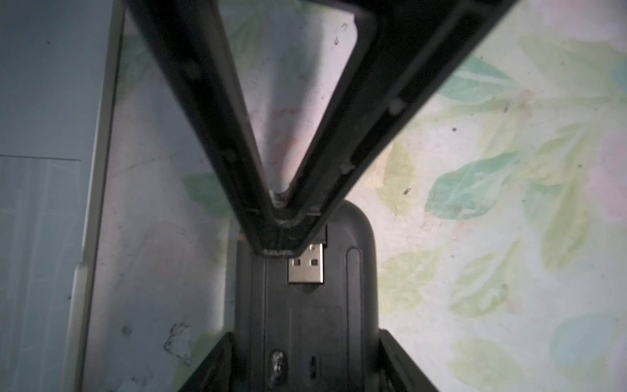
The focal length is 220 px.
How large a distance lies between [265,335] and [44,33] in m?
0.16

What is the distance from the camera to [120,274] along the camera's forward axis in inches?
3.85

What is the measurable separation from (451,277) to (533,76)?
0.10m

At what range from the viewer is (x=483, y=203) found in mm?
100

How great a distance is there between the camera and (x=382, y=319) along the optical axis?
97mm

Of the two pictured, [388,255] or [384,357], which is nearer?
[384,357]

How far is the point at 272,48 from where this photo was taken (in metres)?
0.10

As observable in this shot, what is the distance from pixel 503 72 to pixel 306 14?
9.8 cm

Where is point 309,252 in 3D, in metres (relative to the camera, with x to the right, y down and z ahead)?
(0.001, 0.015, 0.079)

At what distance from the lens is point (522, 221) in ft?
0.33

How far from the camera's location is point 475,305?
9.7 centimetres

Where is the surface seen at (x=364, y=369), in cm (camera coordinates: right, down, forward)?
(1.9, 5.0, 7.4)

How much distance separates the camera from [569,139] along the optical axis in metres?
0.10

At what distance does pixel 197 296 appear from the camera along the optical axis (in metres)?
0.10

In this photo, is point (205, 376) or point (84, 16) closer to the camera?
point (205, 376)

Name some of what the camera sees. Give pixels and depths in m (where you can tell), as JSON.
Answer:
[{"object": "black mouse", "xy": [361, 251]}, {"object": "floral mat", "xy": [475, 170], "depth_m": 0.101}]

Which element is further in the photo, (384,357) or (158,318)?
(158,318)

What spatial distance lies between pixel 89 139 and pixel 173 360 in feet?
0.32
